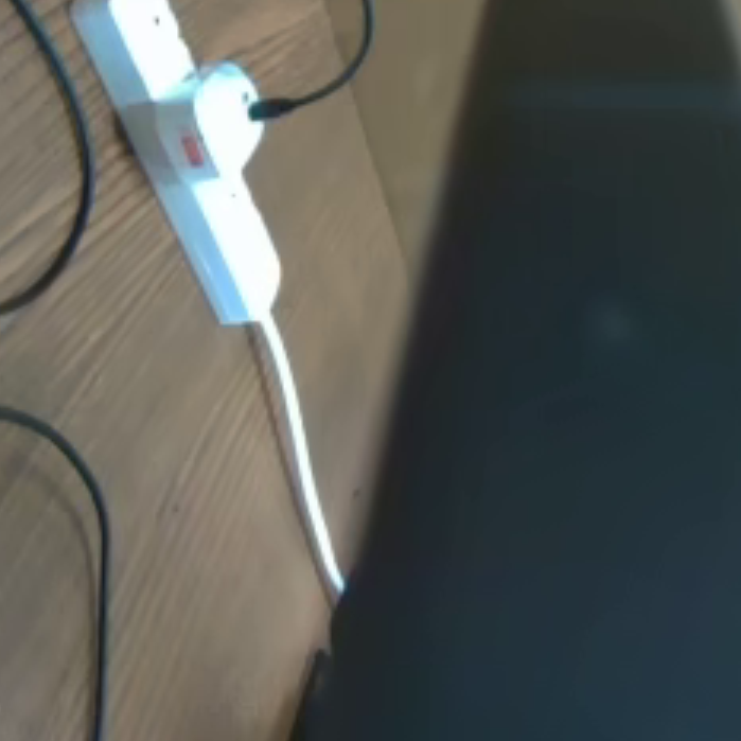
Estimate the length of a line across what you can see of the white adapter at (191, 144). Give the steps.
Real span ≈ 6.0 cm
Edges: (146, 167), (246, 117)
Span in the image = √((246 − 146)² + (167 − 117)²) = 112 px
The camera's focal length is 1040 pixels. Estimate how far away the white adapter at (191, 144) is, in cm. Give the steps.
Distance from the camera = focal length × real span / span in the image = 1040 × 6.0 / 112 = 55.7 cm
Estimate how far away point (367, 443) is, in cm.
82.6
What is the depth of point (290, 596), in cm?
66.7
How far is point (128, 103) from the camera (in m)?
0.535
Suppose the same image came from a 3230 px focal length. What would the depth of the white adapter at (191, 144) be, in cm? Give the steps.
Distance from the camera = focal length × real span / span in the image = 3230 × 6.0 / 112 = 173.0 cm
